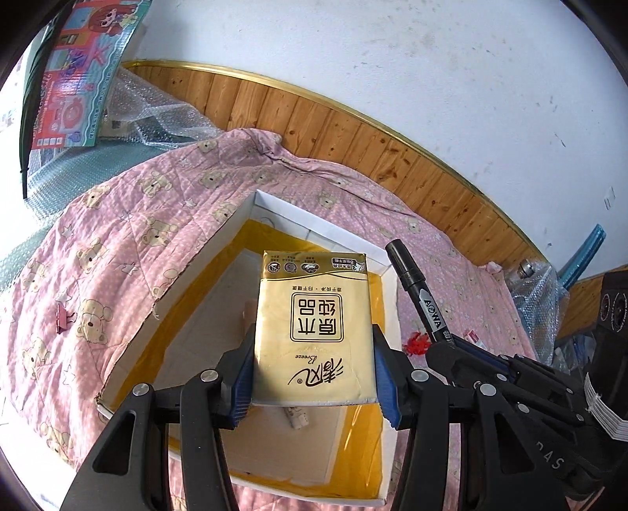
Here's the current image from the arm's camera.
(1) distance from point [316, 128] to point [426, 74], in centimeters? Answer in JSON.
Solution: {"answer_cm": 34.8}
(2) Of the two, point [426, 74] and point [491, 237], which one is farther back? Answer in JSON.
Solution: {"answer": "point [491, 237]"}
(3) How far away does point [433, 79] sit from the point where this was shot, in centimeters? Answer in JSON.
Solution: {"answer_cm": 42.8}
